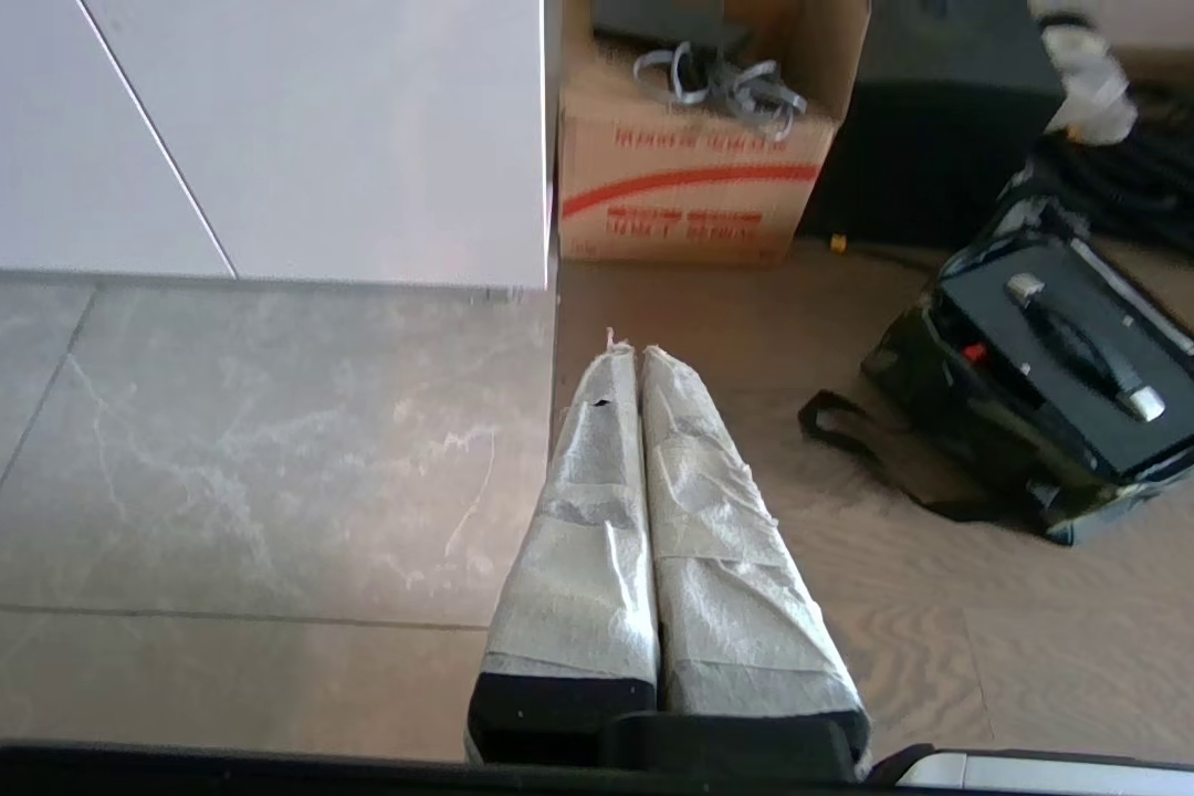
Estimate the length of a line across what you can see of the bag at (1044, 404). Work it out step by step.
Actual size ≈ 32.1 cm
Endpoints: (941, 513), (1148, 295)
Size in pixels = √((1148 − 941)² + (513 − 295)²) = 301 px
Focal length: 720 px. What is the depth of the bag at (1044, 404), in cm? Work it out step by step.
Depth = focal length × actual size ÷ size in pixels = 720 × 32.1 ÷ 301 = 76.8 cm
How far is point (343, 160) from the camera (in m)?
0.65
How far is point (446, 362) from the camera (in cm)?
88.3
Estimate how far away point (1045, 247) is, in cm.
80.4
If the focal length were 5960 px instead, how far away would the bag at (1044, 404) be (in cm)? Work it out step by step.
Depth = focal length × actual size ÷ size in pixels = 5960 × 32.1 ÷ 301 = 635.6 cm
